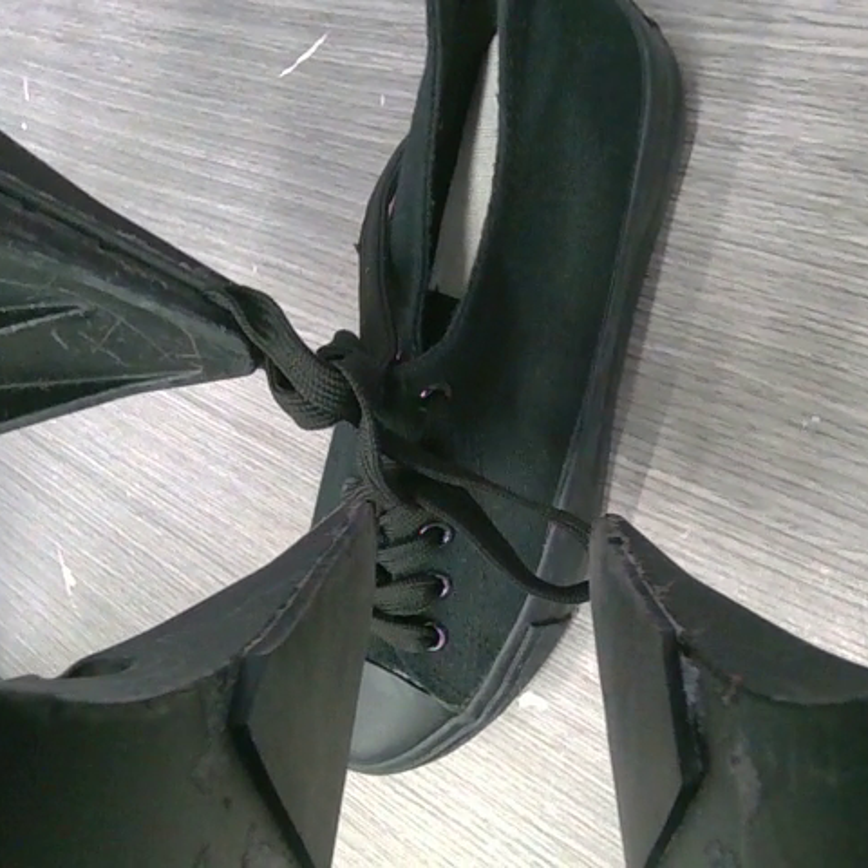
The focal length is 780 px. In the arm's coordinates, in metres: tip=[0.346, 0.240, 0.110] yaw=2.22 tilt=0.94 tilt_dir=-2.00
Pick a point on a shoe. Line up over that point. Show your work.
Shoe: pixel (514, 221)
Going straight down, the gripper lands at: (658, 470)
Gap right in the image ~ -0.016 m
Gap up in the image ~ 0.063 m
Image right, in the arm's axes = (cos(yaw), sin(yaw)) = (cos(2.22), sin(2.22)) = (-0.605, 0.797)
Image up, in the arm's axes = (-sin(yaw), cos(yaw)) = (-0.797, -0.605)
Move = gap right * image right + gap up * image up = -0.016 * (-0.605, 0.797) + 0.063 * (-0.797, -0.605) = (-0.041, -0.051) m
New position = tip + move = (0.346, 0.240) + (-0.041, -0.051) = (0.305, 0.189) m
Distance to move = sqrt((-0.041)**2 + (-0.051)**2) = 0.065 m
Lined up already (within 0.02 m)? 0.065 >= 0.02, so no
